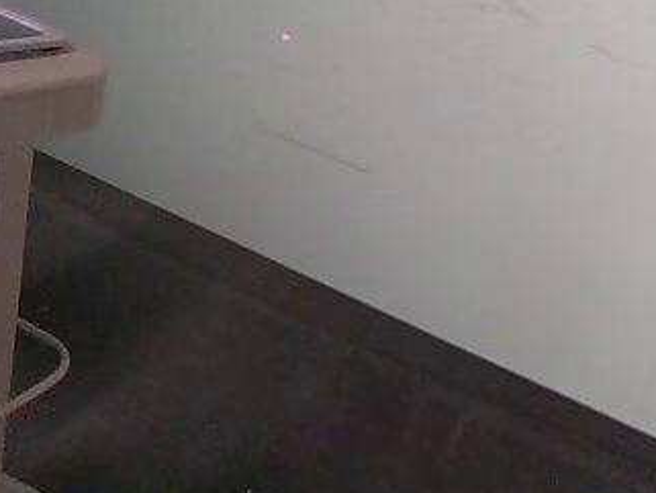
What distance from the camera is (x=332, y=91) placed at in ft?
2.41

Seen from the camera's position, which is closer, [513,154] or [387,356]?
[387,356]

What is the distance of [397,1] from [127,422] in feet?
1.55

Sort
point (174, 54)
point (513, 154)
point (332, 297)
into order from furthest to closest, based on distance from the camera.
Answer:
point (174, 54) > point (513, 154) > point (332, 297)

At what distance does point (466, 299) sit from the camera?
75.2cm

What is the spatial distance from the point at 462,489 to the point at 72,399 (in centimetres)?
16.1

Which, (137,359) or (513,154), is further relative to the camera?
(513,154)

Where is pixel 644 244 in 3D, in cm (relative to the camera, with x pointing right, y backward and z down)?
(27.2, -66.6, -0.2)

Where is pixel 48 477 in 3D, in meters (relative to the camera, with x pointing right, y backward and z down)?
(-0.097, -0.292, 0.081)

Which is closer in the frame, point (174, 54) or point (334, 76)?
point (334, 76)

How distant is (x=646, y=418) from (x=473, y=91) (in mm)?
341

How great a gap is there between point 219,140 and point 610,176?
37.2cm

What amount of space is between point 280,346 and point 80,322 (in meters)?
0.09

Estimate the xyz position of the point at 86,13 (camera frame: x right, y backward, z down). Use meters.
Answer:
(-0.232, -0.811, -0.226)

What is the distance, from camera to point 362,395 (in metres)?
0.37

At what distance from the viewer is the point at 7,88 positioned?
0.15 m

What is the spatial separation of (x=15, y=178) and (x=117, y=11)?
679mm

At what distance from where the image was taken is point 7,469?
11.50 inches

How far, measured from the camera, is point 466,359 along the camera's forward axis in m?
0.42

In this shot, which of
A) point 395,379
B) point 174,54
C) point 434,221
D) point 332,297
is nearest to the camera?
point 395,379

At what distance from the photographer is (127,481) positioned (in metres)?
0.30

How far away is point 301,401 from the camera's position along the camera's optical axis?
0.36 m

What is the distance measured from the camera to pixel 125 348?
360 millimetres
